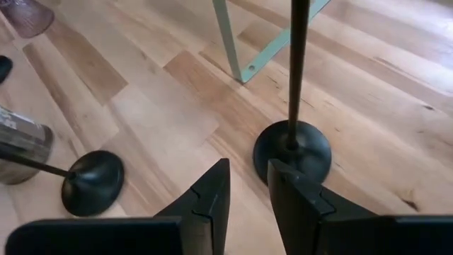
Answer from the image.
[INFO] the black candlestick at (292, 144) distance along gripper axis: 74 millimeters
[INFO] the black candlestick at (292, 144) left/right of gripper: right
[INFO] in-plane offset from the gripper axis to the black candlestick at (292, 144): right: 39 millimeters, down: 23 millimeters
